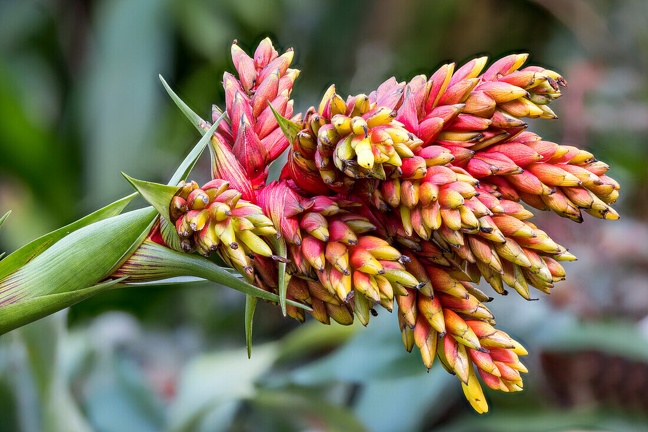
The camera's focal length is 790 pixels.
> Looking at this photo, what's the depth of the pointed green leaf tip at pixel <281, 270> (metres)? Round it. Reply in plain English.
The range from the camera to the pointed green leaf tip at pixel <281, 270> is 0.31 metres.
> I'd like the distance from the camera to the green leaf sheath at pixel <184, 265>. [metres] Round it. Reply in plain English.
The depth at the green leaf sheath at pixel <184, 265> is 0.33 metres.
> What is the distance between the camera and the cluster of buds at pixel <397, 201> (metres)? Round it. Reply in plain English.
The camera is separated from the cluster of buds at pixel <397, 201> by 0.31 metres.
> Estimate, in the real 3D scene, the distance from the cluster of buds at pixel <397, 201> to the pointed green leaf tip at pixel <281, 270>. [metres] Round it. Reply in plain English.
A string stretched from the cluster of buds at pixel <397, 201> to the pointed green leaf tip at pixel <281, 270> would measure 0.05 metres.
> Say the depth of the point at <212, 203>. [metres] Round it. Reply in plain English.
From the viewpoint of this photo, the point at <212, 203> is 0.31 metres away.
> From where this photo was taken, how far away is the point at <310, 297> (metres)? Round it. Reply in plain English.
The distance between the lens and the point at <310, 297> is 0.34 metres.
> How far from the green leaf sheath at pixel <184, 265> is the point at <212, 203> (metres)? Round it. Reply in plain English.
The actual distance between the point at <212, 203> and the green leaf sheath at pixel <184, 265> is close to 0.03 metres.
